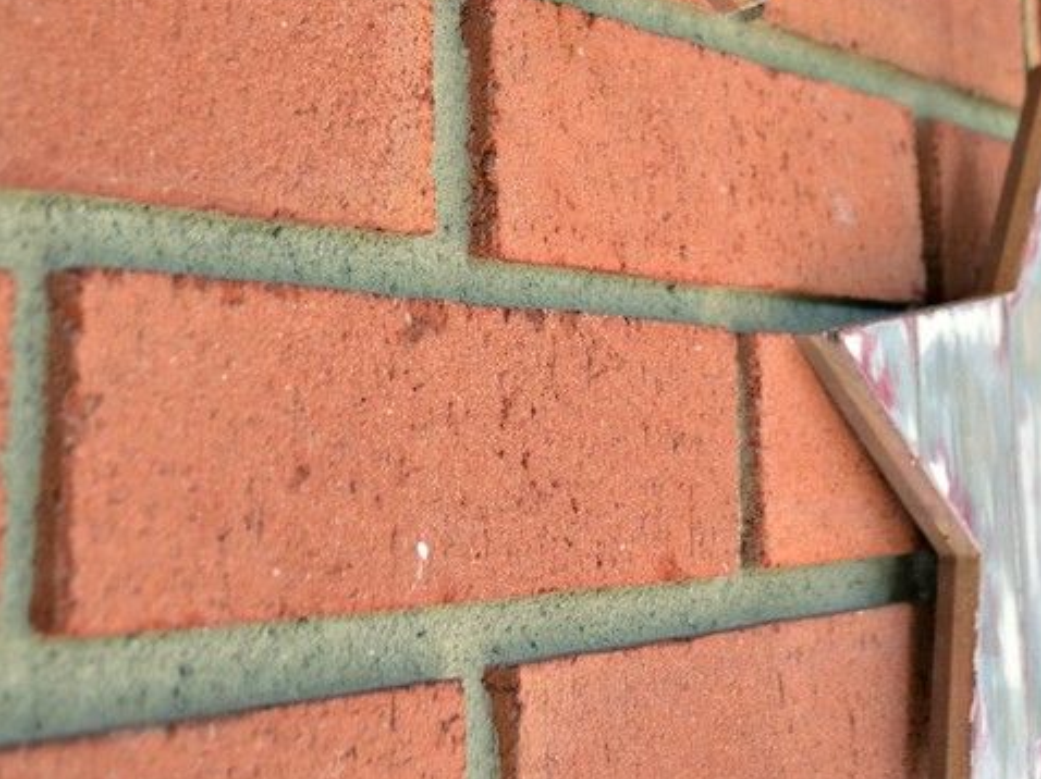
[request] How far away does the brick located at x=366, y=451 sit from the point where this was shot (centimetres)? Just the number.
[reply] 51.6
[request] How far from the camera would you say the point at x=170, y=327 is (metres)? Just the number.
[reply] 0.485
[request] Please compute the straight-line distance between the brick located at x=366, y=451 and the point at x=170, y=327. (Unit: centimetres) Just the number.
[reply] 4.9
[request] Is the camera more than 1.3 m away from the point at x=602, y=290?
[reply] no
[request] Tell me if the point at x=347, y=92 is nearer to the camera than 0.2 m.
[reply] no
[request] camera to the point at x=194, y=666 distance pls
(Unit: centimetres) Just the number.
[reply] 48.4
